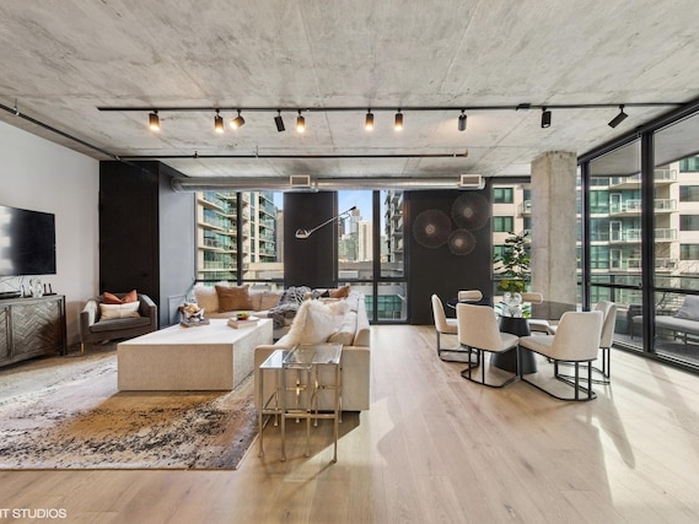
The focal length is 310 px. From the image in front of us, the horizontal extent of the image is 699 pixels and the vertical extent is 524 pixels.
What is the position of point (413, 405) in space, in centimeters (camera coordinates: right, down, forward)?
(59, 130, 280)

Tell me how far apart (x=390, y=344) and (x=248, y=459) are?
10.3 ft

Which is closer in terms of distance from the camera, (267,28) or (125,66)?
(267,28)

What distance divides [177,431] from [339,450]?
126 centimetres

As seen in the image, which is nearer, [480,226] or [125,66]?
[125,66]

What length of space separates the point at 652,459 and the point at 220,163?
6.25 m

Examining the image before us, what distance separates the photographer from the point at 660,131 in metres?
3.87

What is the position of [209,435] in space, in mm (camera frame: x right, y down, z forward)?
(-1038, 1293, 2357)

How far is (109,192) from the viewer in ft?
17.7

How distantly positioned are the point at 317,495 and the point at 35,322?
4.35m

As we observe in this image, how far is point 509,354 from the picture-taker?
361cm

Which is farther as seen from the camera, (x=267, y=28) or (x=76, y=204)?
(x=76, y=204)

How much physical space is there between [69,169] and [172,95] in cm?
294

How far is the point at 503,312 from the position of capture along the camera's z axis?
3.69 m

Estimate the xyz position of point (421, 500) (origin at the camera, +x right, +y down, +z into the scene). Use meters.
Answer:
(0.40, 1.31, 1.70)

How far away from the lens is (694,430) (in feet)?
7.59

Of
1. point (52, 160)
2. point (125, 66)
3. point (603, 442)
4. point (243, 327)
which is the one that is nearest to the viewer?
point (603, 442)

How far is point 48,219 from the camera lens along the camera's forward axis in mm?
4376

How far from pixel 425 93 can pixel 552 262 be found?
10.9 ft

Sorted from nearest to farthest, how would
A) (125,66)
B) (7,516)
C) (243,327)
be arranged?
(7,516)
(125,66)
(243,327)

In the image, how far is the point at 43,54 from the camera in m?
2.68

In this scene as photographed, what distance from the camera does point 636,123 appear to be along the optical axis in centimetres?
389

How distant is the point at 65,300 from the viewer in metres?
4.60
